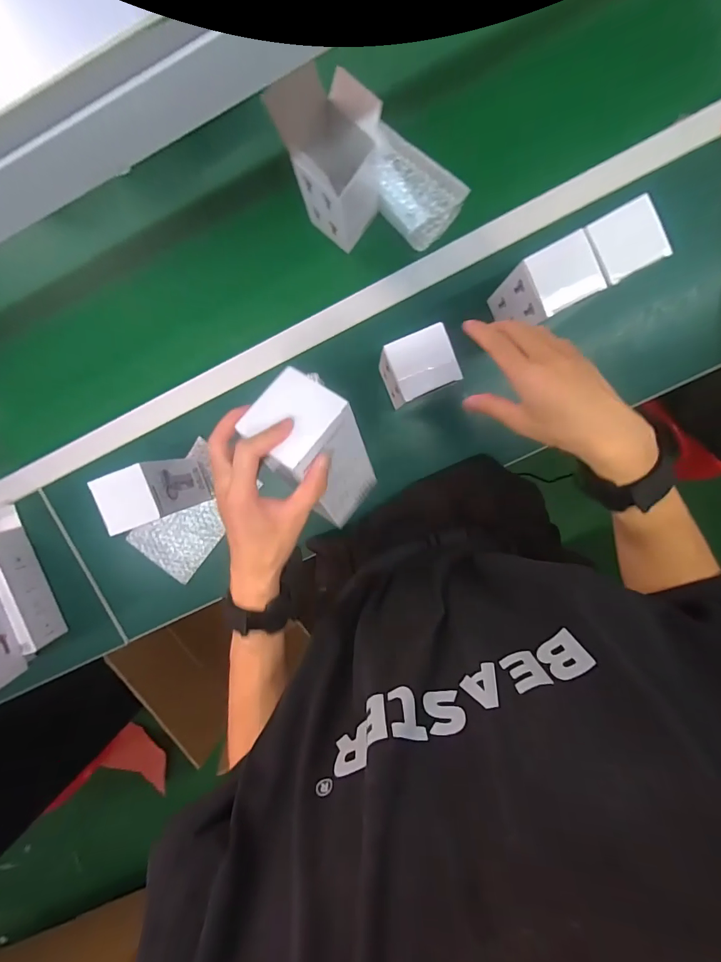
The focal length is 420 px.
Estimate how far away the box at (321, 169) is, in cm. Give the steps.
Endpoints: (288, 74), (355, 245)
Actual size ≈ 23.1 cm
Size in the image = √((355 - 288)² + (245 - 74)²) = 184 px
Depth = focal length × actual size / size in the image = 420 × 23.1 / 184 = 52.7 cm
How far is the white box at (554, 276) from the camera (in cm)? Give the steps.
Endpoints: (491, 312), (596, 256)
Actual size ≈ 14.9 cm
Size in the image = √((596 - 491)² + (312 - 256)²) = 119 px
Depth = focal length × actual size / size in the image = 420 × 14.9 / 119 = 52.6 cm
